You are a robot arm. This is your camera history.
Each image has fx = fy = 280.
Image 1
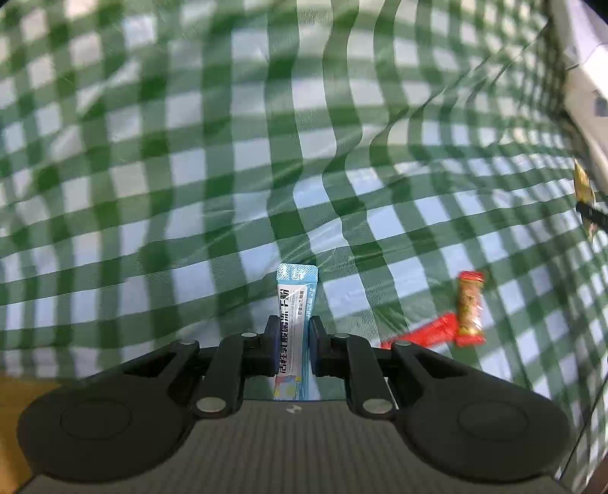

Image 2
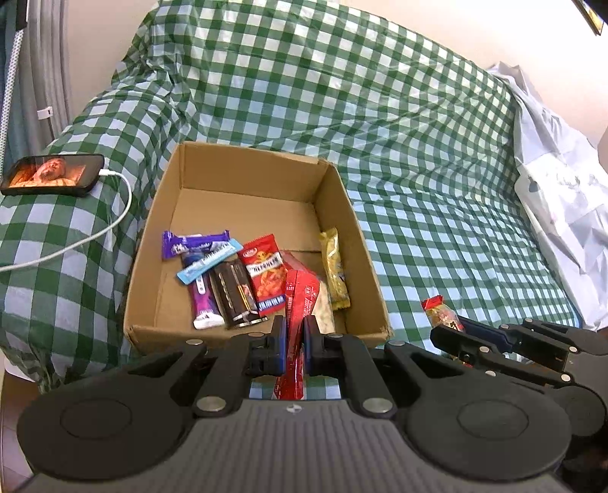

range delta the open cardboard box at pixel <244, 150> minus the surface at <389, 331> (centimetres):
16.5
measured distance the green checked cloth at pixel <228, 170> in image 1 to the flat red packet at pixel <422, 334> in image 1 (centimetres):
21.7
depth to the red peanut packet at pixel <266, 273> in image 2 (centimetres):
39.4
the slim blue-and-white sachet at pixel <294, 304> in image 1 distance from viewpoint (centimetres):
14.4
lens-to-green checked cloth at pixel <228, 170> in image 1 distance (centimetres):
23.7
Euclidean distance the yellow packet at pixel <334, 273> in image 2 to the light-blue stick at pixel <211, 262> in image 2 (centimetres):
17.6
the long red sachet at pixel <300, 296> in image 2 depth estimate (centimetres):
14.8
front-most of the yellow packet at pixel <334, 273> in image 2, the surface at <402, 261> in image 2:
yellow packet at pixel <334, 273> in image 2
